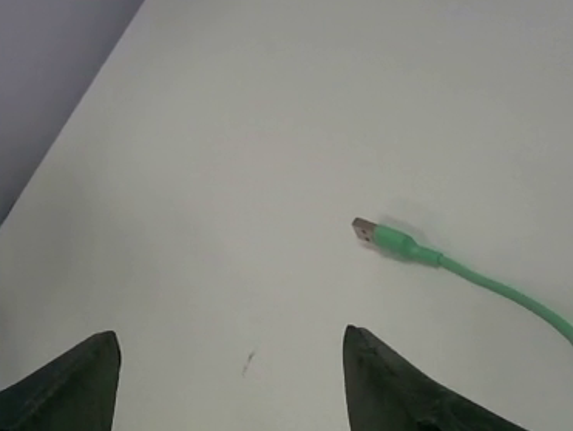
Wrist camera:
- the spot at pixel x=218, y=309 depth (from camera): 34 centimeters
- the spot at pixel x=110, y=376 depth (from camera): 13 centimeters
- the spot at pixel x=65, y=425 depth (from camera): 10 centimeters
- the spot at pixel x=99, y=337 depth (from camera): 13 centimeters
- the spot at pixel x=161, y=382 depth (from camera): 34 centimeters
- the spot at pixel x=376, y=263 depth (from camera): 28 centimeters
